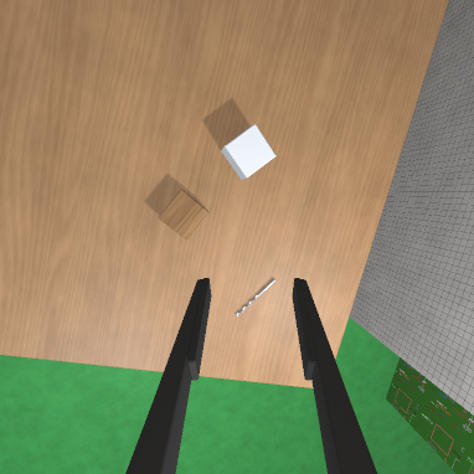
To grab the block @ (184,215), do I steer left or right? Left.
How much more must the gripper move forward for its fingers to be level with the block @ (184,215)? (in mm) About 172mm.
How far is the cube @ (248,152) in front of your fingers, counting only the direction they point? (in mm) About 200mm.
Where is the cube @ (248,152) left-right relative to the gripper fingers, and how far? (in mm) Left 3mm.
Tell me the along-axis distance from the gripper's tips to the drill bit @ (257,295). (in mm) About 161mm.
